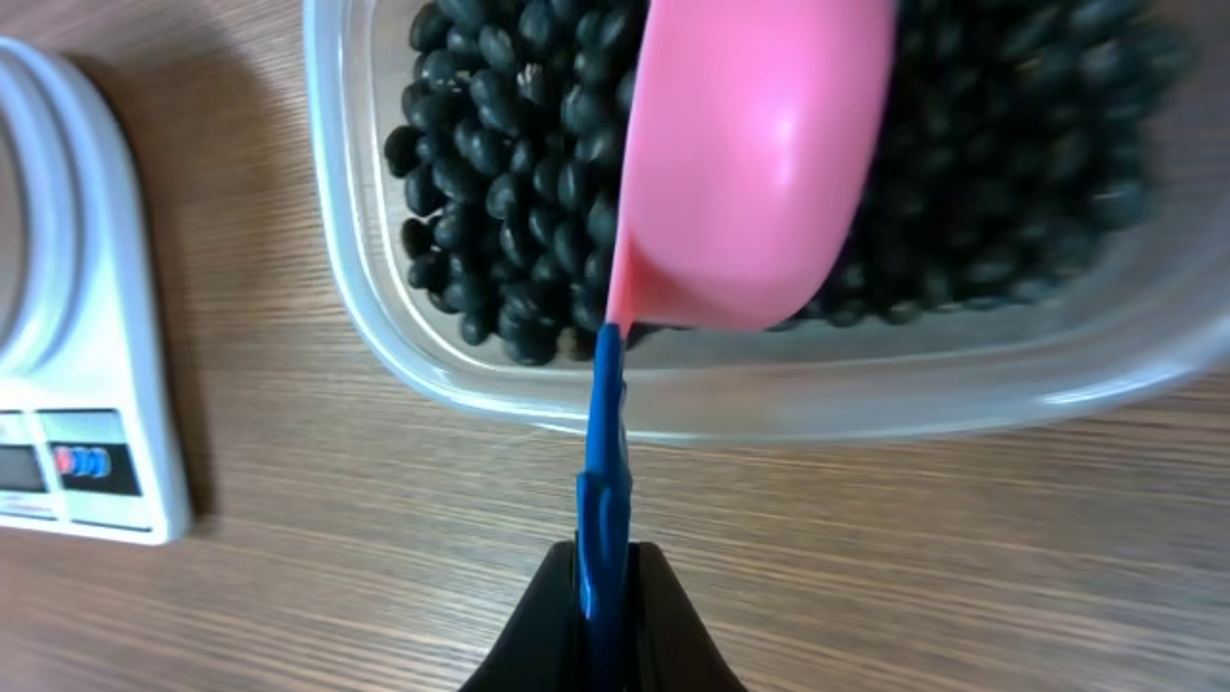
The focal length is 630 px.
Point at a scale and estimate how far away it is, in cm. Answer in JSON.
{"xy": [91, 462], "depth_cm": 26.9}
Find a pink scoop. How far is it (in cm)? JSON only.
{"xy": [788, 125], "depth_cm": 9.0}
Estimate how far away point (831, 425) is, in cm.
9.7
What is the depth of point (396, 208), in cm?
13.3
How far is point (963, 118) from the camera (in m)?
0.109
